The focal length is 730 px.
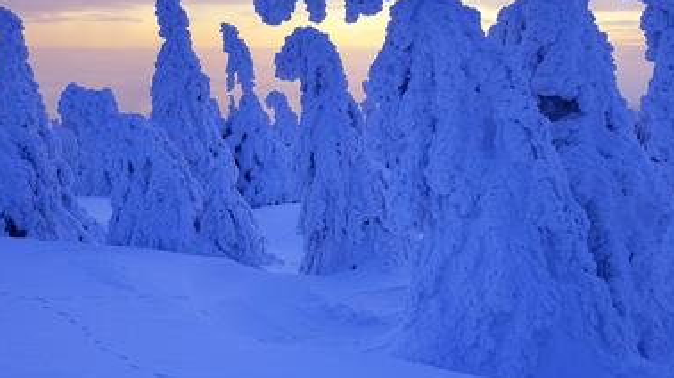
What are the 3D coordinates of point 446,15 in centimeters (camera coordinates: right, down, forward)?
(172, -272, 1127)

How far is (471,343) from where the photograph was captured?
10939mm

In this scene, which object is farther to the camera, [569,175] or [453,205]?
[569,175]

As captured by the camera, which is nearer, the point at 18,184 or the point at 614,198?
the point at 614,198

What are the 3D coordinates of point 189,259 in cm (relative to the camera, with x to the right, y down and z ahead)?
(-410, 196, 2067)

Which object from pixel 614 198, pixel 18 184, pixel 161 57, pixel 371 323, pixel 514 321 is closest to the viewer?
pixel 514 321

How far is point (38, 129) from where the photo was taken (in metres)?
25.3

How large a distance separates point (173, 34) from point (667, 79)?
24.7m

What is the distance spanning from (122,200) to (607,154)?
15720mm

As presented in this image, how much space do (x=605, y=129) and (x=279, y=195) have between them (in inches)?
1223

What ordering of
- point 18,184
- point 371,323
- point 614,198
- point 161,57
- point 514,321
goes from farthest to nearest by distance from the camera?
1. point 161,57
2. point 18,184
3. point 371,323
4. point 614,198
5. point 514,321

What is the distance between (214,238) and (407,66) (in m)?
15.2

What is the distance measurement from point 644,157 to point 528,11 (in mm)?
3672

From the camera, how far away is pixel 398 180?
474 inches

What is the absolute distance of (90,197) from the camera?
160ft

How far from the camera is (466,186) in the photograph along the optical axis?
11218 mm

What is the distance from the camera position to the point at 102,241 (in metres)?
27.6

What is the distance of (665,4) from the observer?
28.8 ft

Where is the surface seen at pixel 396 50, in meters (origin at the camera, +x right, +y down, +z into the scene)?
(0.97, -2.24, 11.74)

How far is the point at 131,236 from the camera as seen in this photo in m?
23.8

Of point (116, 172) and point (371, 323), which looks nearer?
point (371, 323)

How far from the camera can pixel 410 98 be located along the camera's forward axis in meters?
11.7

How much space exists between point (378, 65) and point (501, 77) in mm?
1994
